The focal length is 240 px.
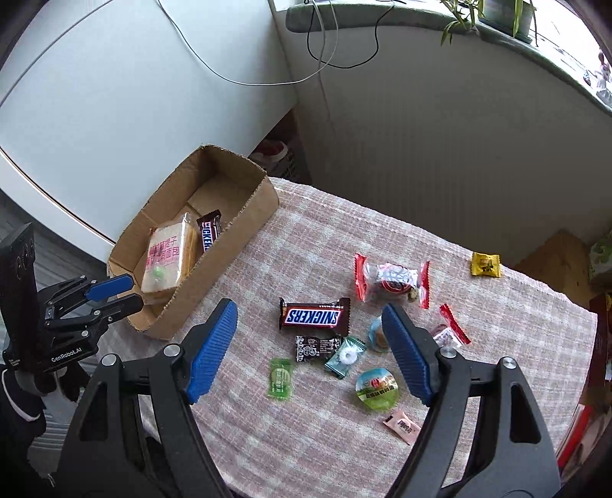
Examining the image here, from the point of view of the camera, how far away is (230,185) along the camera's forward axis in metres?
0.36

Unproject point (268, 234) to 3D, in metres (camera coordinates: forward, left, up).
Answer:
(0.307, 0.051, 0.010)

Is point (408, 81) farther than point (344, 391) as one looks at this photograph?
Yes

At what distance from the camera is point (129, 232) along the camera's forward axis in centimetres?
29.9

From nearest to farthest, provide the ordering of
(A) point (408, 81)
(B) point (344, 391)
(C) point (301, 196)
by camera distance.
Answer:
(B) point (344, 391) → (C) point (301, 196) → (A) point (408, 81)

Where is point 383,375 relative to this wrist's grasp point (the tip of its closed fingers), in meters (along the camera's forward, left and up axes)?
(0.063, -0.073, -0.093)

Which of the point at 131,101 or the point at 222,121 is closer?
the point at 131,101

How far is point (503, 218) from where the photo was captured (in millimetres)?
562

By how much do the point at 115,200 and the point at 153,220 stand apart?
92mm

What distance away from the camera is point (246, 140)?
54.8cm

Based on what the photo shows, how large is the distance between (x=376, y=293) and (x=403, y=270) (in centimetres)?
3.7

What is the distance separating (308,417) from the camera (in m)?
0.20

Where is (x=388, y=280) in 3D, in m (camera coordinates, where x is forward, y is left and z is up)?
(0.222, -0.080, -0.039)

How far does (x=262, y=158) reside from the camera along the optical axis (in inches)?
28.45

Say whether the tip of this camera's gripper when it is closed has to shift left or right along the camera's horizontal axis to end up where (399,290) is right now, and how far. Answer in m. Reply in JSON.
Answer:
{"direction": "right", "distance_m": 0.090}

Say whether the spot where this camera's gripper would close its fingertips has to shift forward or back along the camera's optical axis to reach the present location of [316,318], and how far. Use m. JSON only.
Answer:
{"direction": "forward", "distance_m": 0.103}

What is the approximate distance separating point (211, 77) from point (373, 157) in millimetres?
521

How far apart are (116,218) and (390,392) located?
0.48 metres

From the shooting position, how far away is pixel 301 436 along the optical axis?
19.1 cm

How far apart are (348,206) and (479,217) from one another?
608 millimetres

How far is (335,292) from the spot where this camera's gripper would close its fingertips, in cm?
13.5

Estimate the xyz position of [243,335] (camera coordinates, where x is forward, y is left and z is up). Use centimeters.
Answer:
(25.6, 7.6, -11.0)

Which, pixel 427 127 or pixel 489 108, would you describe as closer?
pixel 489 108

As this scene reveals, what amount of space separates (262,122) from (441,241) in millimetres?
530

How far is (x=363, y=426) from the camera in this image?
0.19m

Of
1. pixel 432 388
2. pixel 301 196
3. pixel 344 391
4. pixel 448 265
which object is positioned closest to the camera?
pixel 432 388

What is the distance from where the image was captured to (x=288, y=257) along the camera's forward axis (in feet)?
0.95
